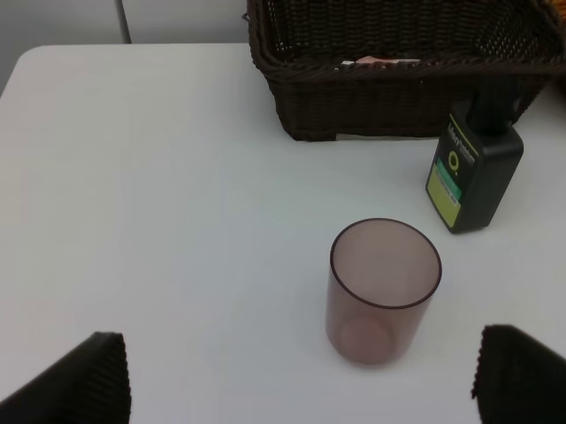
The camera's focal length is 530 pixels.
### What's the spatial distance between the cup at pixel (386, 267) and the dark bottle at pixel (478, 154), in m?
0.108

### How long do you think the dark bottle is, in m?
0.135

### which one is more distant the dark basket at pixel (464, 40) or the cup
dark basket

